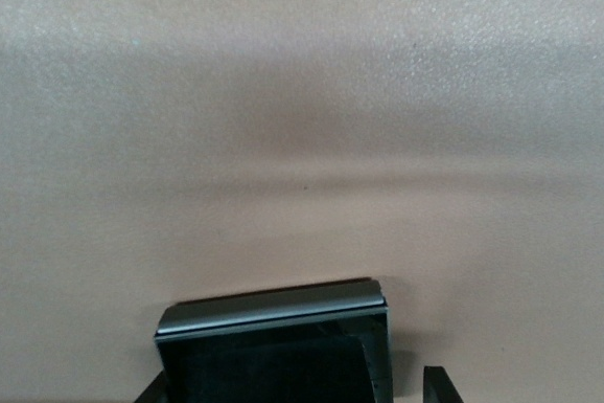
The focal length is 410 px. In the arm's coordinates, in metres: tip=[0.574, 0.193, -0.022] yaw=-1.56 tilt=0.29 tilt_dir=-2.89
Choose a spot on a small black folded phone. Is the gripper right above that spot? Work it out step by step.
Small black folded phone: at (277, 380)
Going straight down, the gripper lands at: (306, 375)
Gap right in the image: about -0.009 m
Gap up in the image: about 0.022 m
Image right, in the arm's axes = (cos(yaw), sin(yaw)) = (cos(-1.56), sin(-1.56)) = (0.011, -1.000)
Image up, in the arm's axes = (-sin(yaw), cos(yaw)) = (1.000, 0.011)
Move = gap right * image right + gap up * image up = -0.009 * (0.011, -1.000) + 0.022 * (1.000, 0.011) = (0.022, 0.009) m
Target = tip + move = (0.574, 0.193) + (0.022, 0.009) = (0.596, 0.202) m
Distance to move = sqrt(0.022^2 + 0.009^2) = 0.024 m
Lined up (within 0.02 m)? 0.024 >= 0.02, so no
